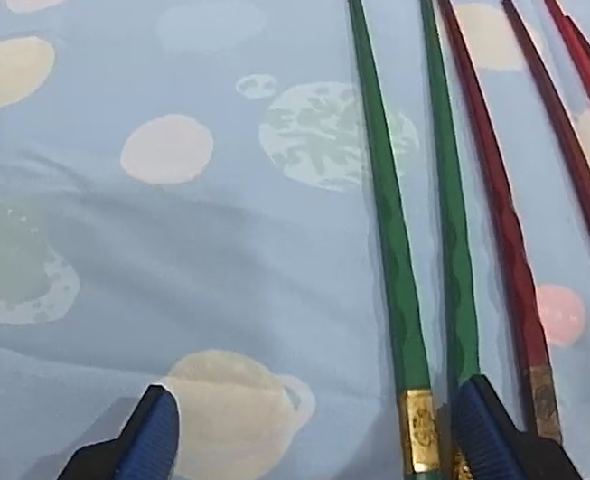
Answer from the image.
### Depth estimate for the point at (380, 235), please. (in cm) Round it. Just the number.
16

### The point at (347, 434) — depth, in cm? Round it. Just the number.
12

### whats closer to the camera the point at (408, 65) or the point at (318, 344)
point at (318, 344)

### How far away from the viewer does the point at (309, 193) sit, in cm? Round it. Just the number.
16

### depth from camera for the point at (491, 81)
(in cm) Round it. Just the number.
20

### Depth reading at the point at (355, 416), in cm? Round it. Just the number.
13

